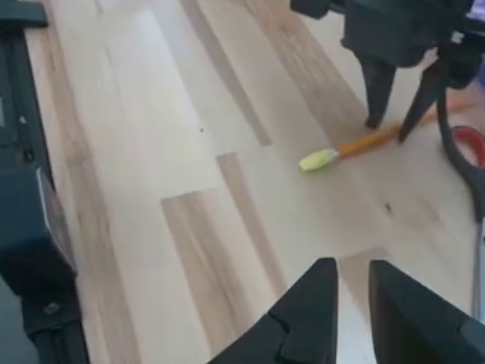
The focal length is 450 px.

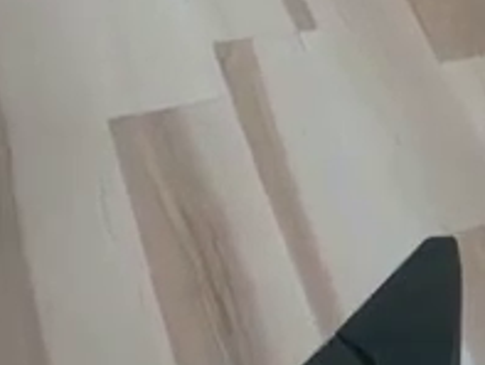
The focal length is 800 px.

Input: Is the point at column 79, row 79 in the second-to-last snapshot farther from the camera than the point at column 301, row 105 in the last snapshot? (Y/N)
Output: Y
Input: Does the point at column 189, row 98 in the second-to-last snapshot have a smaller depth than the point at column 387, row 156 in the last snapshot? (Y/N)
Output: N
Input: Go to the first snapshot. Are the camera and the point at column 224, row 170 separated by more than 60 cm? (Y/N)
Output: N
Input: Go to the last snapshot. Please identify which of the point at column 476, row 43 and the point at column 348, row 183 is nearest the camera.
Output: The point at column 348, row 183
